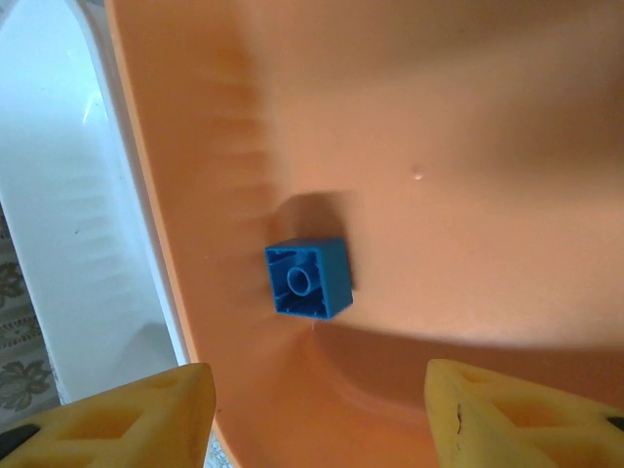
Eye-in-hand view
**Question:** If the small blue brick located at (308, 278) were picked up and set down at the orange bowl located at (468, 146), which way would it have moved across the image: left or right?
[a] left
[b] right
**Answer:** b

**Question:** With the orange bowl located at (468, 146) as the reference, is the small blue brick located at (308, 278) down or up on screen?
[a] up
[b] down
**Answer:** b

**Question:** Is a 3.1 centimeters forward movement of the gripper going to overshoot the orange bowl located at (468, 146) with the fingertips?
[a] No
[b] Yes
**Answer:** a

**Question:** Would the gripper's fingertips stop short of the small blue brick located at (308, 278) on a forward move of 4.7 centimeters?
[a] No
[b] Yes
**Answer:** b

